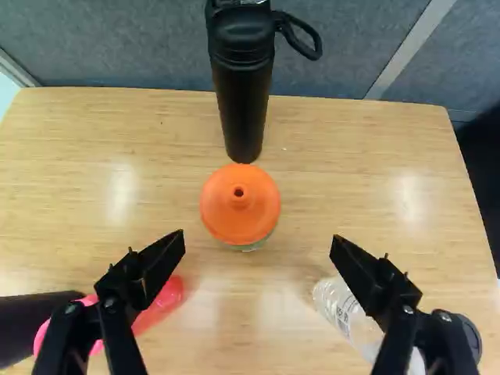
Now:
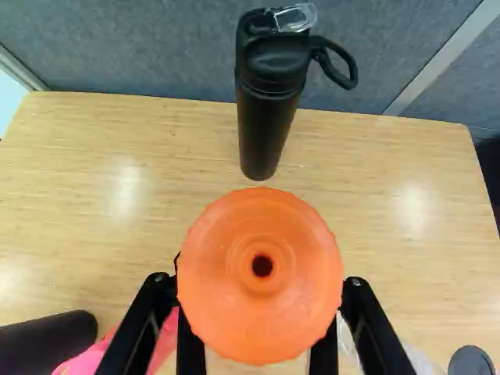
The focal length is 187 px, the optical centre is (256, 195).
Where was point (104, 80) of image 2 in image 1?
[93, 74]
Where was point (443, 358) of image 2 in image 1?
hidden
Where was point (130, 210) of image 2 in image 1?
[119, 195]
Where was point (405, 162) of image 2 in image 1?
[386, 143]
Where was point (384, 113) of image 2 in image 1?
[365, 98]
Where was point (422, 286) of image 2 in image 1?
[404, 257]
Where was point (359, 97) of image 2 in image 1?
[339, 82]
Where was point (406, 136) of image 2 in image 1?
[386, 118]
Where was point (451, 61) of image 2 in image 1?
[422, 42]
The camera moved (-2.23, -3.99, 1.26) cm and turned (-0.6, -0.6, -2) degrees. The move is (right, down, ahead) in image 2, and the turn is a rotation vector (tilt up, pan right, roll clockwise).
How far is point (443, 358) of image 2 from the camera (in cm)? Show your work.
Same point in image 1: hidden, so can't triangulate
Depth ≈ 28.7 cm
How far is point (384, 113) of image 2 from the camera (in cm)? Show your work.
Same point in image 1: (365, 98)
Lens distortion: small
With the camera's turn undone = (365, 98) rotated by (0.6, 0.6, 2) degrees = (372, 99)
Disparity in y = 99 - 113 = -14 px
Pixels from centre = 99 - 195 = -96 px
Depth = (focal length · move down - pixels from centre · move ahead) / disparity = (187 · (-3.99) - (-96) · 1.26) / (-14) = (-746.13 - (-120.96)) / (-14) = -625.17 / (-14) = 44.7 cm
